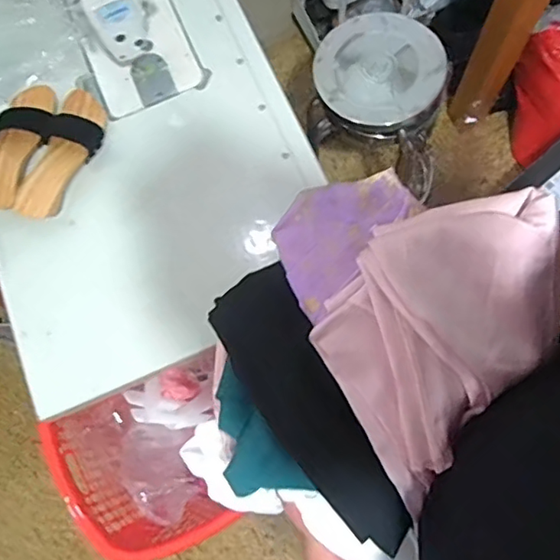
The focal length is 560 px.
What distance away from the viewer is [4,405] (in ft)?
5.183

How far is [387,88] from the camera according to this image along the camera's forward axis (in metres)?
1.144

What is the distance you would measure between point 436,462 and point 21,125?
2.718ft

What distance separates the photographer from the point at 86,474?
1087 mm

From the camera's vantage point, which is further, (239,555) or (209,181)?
(239,555)

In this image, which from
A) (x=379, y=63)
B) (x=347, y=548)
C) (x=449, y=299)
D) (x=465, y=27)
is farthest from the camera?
(x=465, y=27)

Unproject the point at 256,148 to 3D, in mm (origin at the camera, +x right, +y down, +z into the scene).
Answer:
(-38, -215, 905)

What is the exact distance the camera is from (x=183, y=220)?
0.898 meters

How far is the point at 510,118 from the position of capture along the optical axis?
5.213ft

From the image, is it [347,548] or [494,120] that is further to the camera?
[494,120]

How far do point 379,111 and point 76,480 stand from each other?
94.1cm

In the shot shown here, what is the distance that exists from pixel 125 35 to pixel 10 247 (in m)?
0.382

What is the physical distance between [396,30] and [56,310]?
0.839 m

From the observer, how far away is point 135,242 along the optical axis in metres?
0.899

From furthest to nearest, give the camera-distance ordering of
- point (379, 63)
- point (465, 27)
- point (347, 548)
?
1. point (465, 27)
2. point (379, 63)
3. point (347, 548)

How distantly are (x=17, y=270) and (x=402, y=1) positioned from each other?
1.354 metres

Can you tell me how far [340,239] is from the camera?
498 mm

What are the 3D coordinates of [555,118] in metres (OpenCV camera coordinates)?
(0.739, -0.434, 1.496)

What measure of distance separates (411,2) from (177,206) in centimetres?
115.1

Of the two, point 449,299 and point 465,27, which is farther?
point 465,27

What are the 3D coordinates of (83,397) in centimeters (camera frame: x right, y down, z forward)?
(-29.3, 17.4, 82.2)

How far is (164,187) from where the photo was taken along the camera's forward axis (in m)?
0.907

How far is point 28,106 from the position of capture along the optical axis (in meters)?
0.915
